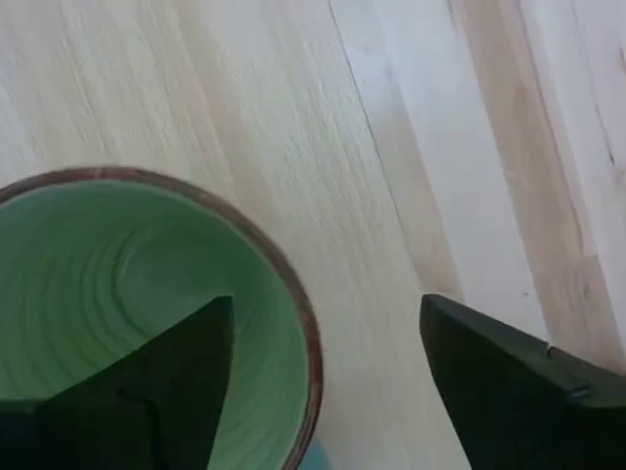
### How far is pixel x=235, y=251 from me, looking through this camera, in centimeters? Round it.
20 centimeters

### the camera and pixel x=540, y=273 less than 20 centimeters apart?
No

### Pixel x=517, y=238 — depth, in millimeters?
256 millimeters

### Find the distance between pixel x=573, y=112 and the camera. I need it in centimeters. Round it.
25 centimeters

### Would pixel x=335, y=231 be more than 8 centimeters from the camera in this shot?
Yes

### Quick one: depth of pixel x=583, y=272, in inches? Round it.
10 inches

